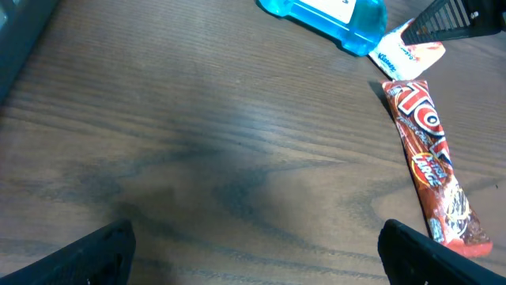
**Estimate how much forward motion is left before the fingertips draw even with the blue bottle. Answer in m.**
0.207 metres

**The gripper should point straight at the blue bottle. How far must it move in each in-plane direction? Answer in m.**
Right 0.093 metres / up 0.071 metres

**Sideways adjustment for the snack bag at (457,232)? Answer in m.**
Right 0.171 metres

